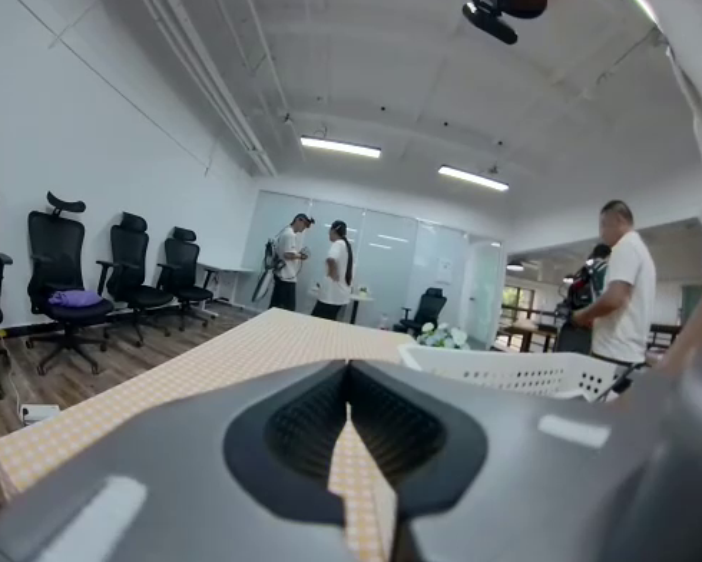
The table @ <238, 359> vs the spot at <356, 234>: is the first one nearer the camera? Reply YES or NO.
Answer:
YES
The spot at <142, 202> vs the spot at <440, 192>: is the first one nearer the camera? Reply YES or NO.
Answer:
YES
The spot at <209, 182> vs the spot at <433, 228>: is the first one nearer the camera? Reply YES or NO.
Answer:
YES
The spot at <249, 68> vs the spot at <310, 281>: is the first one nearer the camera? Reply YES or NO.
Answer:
YES
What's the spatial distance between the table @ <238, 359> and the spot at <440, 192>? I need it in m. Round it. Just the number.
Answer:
4.4
